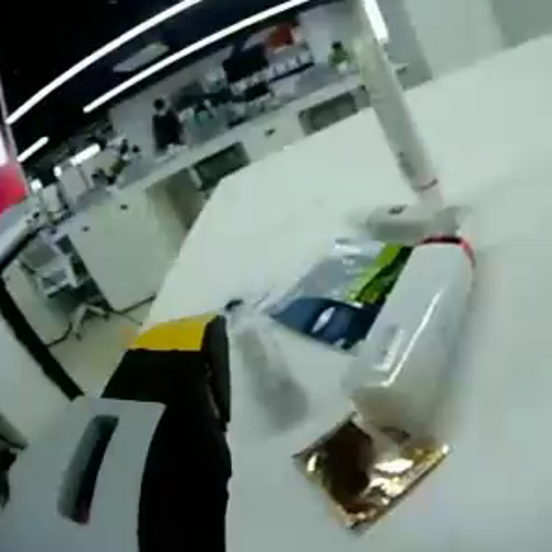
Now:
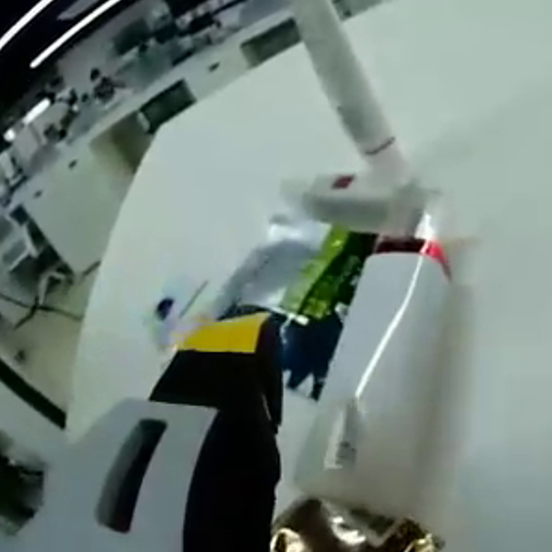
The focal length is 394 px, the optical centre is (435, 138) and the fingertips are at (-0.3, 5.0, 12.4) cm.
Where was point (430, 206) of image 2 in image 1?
[463, 221]
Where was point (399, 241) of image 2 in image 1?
[438, 237]
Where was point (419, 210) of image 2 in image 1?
[456, 226]
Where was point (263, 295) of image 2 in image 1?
[327, 290]
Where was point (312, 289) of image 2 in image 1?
[367, 285]
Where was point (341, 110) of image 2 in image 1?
[400, 154]
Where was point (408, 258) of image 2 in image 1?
[446, 249]
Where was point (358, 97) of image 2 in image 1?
[413, 145]
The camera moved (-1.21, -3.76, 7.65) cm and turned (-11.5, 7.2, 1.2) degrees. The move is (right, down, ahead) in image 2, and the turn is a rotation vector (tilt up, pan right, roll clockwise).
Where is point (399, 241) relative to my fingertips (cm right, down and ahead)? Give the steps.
Match in image 1: (438, 237)
Lens distortion: small
With the camera's turn undone = (438, 237) rotated by (11.5, -7.2, -1.2) degrees = (390, 157)
Parallax in y = 157 - 241 = -84 px
Pixels from centre = 157 - 138 = 19 px
Depth = (focal length * move down - pixels from centre * move ahead) / parallax = (394 * (-3.76) - 19 * 7.65) / (-84) = (-1481.44 - 145.35) / (-84) = -1626.79 / (-84) = 19.4 cm
Right of the camera: about -1.8 cm
Down from the camera: about 5.2 cm
From the fingertips = (right, down, depth) - fingertips = (-1.8, 5.2, 19.4) - (-0.3, 5.0, 12.4) = (-1.5, 0.2, 7.0) cm
Between the fingers? no
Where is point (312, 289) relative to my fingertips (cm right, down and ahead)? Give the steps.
Match in image 1: (367, 285)
Lens distortion: large, but it mostly cancels out here
With the camera's turn undone = (367, 285) rotated by (11.5, -7.2, -1.2) degrees = (322, 205)
Parallax in y = 205 - 289 = -84 px
Pixels from centre = 205 - 138 = 67 px
Depth = (focal length * move down - pixels from centre * move ahead) / parallax = (394 * (-3.76) - 67 * 7.65) / (-84) = (-1481.44 - 512.55) / (-84) = -1993.99 / (-84) = 23.7 cm
Right of the camera: about -8.1 cm
Down from the camera: about 10.0 cm
From the fingertips = (right, down, depth) - fingertips = (-8.1, 10.0, 23.7) - (-0.3, 5.0, 12.4) = (-7.8, 5.0, 11.3) cm
Between the fingers? no
